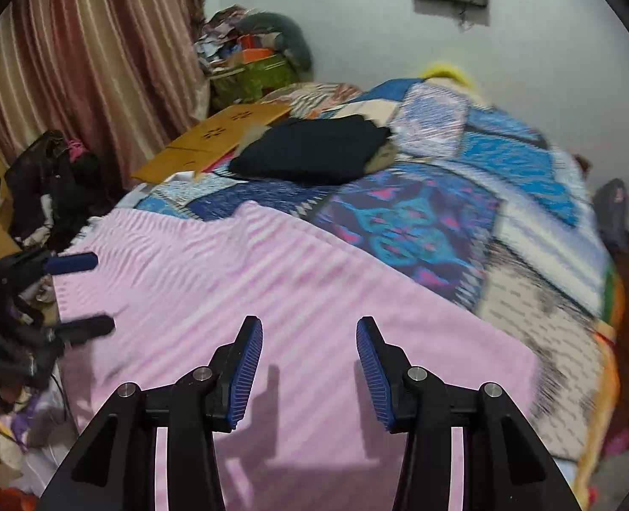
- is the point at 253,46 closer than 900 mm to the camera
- No.
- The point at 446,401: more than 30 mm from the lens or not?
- Yes.
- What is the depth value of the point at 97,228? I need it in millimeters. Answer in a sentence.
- That's 334 mm.
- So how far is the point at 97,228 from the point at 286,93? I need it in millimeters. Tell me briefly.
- Straight line: 1029 mm.
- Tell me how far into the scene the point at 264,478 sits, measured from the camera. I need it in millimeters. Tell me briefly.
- Approximately 109 mm.
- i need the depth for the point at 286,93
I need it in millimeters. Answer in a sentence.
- That's 1045 mm.
